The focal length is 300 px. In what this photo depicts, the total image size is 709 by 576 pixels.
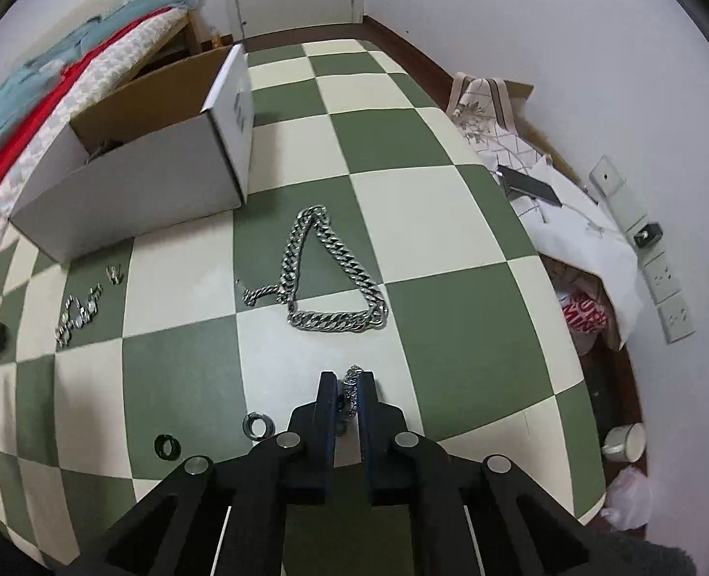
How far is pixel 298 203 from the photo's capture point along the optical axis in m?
0.17

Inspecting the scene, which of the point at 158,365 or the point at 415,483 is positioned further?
the point at 158,365

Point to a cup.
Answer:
[624, 441]

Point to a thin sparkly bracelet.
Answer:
[79, 313]

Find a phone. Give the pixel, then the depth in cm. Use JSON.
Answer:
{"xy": [530, 183], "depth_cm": 52.9}

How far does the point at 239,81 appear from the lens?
0.15m

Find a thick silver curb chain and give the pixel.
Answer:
(329,276)

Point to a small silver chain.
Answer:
[351,385]

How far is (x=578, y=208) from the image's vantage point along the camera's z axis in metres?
0.50

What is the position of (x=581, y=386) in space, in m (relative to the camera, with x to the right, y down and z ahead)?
(0.130, 0.054, 0.127)

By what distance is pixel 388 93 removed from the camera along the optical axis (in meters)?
0.24

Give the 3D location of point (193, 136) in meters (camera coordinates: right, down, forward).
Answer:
(-0.077, -0.075, 0.117)

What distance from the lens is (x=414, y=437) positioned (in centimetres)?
7.8

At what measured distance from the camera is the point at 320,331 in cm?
13.9

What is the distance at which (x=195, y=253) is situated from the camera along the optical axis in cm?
15.8

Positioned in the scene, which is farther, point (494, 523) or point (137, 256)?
point (137, 256)

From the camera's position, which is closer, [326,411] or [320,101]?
[326,411]

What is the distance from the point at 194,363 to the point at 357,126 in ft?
0.66

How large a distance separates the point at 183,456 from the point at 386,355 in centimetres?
11.1

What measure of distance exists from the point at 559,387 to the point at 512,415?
0.04 meters

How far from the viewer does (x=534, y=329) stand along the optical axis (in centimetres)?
14.1

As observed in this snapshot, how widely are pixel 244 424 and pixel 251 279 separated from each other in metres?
0.07
